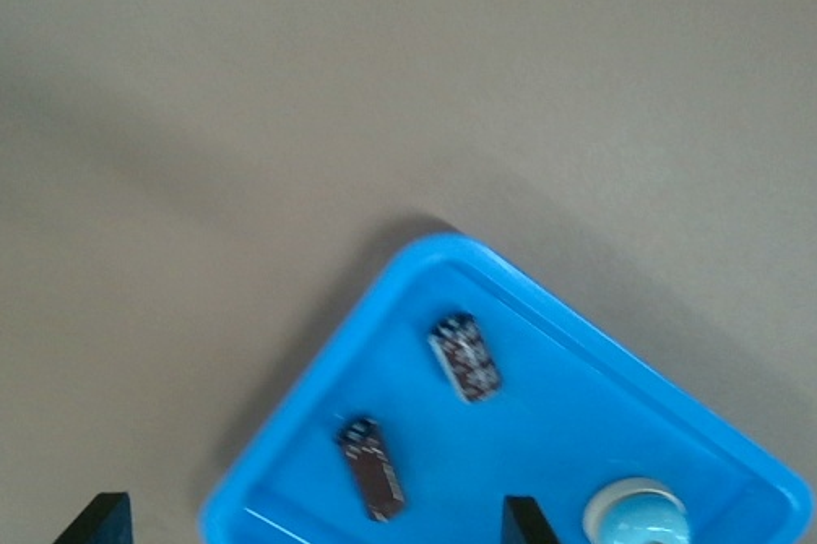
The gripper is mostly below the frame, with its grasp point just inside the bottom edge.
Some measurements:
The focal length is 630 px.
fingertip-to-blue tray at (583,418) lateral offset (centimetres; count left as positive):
-15.6
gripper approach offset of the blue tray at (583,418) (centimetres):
23.6
